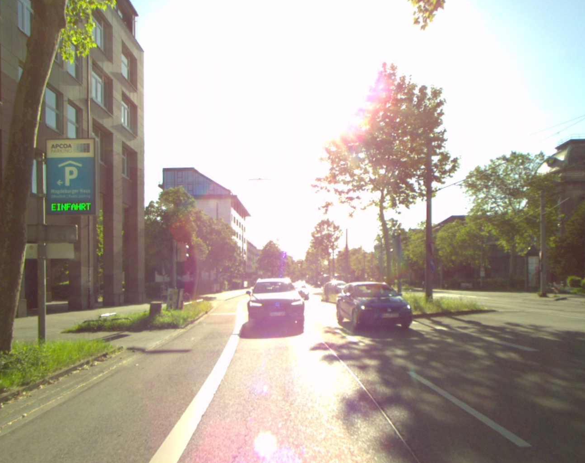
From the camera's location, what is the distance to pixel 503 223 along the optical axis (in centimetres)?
4843

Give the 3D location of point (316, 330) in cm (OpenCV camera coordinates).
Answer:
(76, 328, 1322)

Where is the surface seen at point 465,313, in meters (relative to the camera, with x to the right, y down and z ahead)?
(7.01, 3.37, 16.67)

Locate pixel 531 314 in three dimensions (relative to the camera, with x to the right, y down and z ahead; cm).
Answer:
(981, 345, 1691)

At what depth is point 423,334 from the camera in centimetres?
1181

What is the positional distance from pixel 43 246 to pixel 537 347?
1100 centimetres

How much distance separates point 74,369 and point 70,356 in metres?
0.63

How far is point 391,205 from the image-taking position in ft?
91.7

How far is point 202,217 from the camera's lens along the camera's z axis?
4848 cm

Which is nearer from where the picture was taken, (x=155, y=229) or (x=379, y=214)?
(x=379, y=214)

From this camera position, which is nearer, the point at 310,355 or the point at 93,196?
the point at 93,196

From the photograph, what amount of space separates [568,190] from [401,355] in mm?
82237

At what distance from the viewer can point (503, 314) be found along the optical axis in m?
16.5

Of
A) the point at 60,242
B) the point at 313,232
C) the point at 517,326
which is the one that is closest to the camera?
the point at 60,242

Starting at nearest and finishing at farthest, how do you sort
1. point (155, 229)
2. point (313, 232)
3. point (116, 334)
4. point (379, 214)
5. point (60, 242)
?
point (60, 242), point (116, 334), point (379, 214), point (155, 229), point (313, 232)

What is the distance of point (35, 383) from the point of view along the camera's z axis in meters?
6.04

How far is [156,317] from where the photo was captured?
14004 millimetres

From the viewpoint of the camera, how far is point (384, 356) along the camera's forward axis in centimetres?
866

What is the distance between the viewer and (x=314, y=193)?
84.7ft

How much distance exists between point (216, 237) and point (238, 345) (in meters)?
40.5

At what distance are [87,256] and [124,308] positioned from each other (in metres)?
3.94

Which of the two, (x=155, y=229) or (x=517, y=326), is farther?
(x=155, y=229)

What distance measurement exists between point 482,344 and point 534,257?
43277mm
